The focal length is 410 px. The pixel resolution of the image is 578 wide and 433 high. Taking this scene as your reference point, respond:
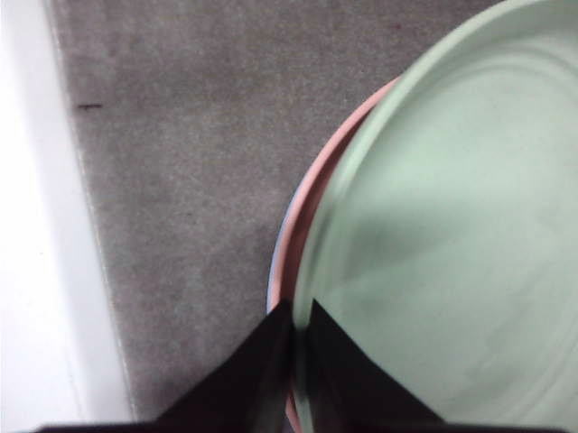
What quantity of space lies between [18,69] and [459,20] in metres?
0.196

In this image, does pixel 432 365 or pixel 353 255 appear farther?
pixel 432 365

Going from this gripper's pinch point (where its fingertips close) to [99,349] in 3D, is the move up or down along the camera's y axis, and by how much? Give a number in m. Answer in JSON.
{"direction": "down", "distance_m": 0.024}

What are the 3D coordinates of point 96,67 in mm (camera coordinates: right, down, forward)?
(-79, -59, 162)

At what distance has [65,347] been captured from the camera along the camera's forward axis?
0.160 metres

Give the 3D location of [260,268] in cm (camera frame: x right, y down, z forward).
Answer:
(-1.6, 2.3, 17.8)

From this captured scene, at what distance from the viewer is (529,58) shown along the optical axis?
152 mm

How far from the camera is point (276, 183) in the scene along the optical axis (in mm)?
180

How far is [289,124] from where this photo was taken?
18.1cm

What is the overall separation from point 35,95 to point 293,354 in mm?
139

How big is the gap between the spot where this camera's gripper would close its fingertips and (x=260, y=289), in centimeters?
5.8

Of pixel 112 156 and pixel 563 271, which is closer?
pixel 112 156

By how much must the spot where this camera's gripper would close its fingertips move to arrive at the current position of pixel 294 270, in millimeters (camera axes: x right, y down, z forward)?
(-1, -9, 27)

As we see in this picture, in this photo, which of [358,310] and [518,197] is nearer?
[358,310]

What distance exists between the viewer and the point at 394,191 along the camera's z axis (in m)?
0.153

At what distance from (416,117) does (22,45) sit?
0.497ft

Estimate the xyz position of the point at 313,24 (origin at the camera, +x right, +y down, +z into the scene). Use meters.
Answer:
(0.008, -0.086, 0.183)

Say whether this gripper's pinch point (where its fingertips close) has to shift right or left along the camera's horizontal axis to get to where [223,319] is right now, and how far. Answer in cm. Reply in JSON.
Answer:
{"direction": "left", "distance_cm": 3.2}

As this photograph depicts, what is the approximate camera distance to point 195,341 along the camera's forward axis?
0.172 metres

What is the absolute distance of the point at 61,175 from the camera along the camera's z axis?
16.0 cm

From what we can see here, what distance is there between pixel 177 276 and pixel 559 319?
0.181 meters

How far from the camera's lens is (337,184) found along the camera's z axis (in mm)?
111

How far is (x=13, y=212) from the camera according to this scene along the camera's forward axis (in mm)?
156

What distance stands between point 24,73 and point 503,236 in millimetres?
210

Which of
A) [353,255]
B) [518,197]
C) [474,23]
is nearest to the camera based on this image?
[474,23]

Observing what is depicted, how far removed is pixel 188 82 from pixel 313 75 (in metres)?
0.055

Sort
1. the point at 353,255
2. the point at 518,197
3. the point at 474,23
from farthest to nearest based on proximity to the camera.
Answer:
the point at 518,197 > the point at 353,255 > the point at 474,23
